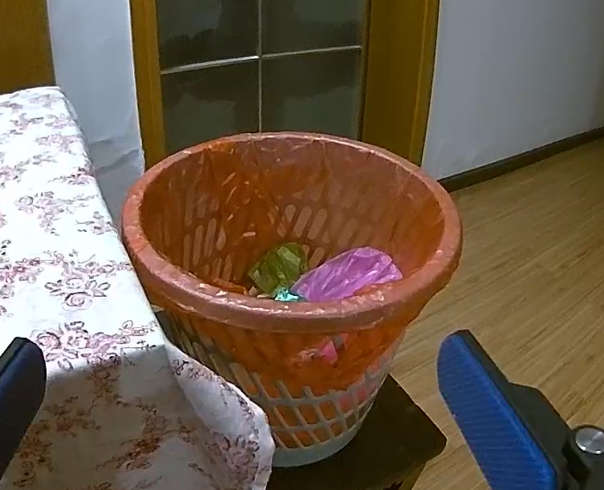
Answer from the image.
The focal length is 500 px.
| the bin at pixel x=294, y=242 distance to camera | 0.57 meters |
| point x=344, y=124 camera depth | 1.94 meters |
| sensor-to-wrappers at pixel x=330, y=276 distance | 0.50 meters |
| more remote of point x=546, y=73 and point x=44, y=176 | point x=546, y=73 |
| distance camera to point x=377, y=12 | 1.67 meters |
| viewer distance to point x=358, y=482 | 0.49 meters |
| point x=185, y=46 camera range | 1.42 meters |
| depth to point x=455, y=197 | 2.01 meters |
